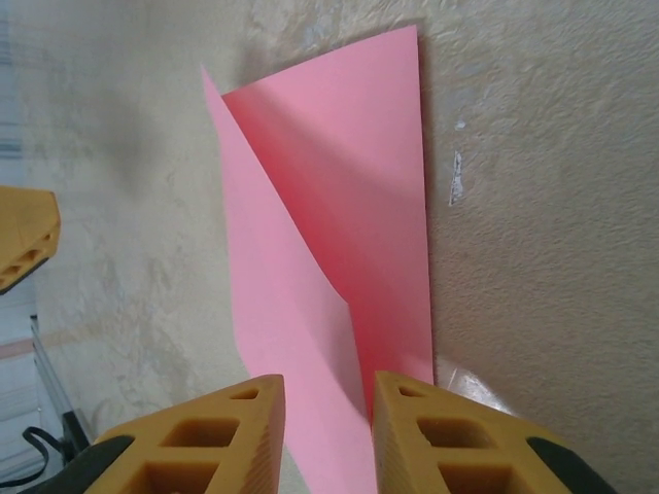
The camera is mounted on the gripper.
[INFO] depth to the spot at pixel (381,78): 4.1 inches
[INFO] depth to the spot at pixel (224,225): 6.7 inches
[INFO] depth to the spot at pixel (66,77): 12.3 inches
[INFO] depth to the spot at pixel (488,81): 3.4 inches
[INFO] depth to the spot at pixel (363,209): 4.5 inches
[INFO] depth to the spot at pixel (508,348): 3.6 inches
